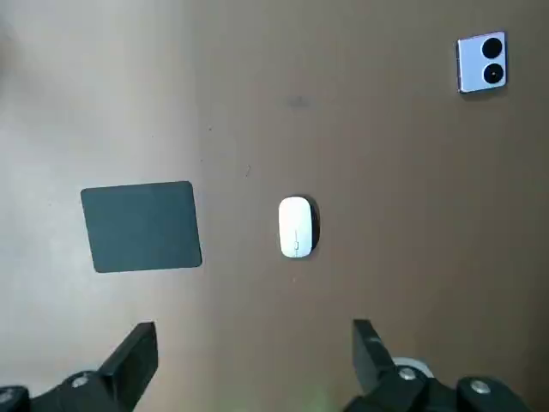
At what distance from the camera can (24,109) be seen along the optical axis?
578 millimetres

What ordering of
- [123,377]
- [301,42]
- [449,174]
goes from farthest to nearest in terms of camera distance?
[449,174]
[301,42]
[123,377]

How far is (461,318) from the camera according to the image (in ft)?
2.10

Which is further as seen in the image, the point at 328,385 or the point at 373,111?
the point at 328,385

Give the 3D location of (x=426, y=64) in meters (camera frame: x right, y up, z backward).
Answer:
(0.254, 0.240, -0.554)

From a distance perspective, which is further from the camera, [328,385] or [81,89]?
[328,385]

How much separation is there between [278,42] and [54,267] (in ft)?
1.92

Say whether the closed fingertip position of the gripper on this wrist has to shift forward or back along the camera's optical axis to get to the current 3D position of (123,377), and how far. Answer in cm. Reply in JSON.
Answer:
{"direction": "back", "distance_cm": 4.6}

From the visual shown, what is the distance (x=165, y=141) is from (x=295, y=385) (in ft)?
1.78

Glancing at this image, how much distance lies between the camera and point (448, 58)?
0.55m

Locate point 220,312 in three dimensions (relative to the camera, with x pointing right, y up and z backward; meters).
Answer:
(-0.107, -0.206, -0.647)

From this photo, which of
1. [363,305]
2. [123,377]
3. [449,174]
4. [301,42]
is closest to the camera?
[123,377]

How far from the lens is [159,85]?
1.861 feet

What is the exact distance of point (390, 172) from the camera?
589mm

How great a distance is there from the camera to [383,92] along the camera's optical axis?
0.56 metres

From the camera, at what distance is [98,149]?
0.59 meters

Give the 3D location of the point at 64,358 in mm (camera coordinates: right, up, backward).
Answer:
(-430, -308, -671)

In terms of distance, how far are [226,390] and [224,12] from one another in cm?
71.1

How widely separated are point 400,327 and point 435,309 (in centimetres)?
7.6

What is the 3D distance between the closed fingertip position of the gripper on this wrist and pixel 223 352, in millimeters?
568

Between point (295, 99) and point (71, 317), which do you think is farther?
point (71, 317)

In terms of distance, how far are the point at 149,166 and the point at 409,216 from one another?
1.571 ft

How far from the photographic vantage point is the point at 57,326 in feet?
2.16

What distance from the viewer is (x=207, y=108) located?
0.57m

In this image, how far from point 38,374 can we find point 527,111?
3.474 ft

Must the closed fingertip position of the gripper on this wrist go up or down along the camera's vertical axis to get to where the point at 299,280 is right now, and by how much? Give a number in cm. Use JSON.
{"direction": "down", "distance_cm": 8.4}

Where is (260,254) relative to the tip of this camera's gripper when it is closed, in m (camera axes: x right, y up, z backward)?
(-0.020, -0.033, -0.468)
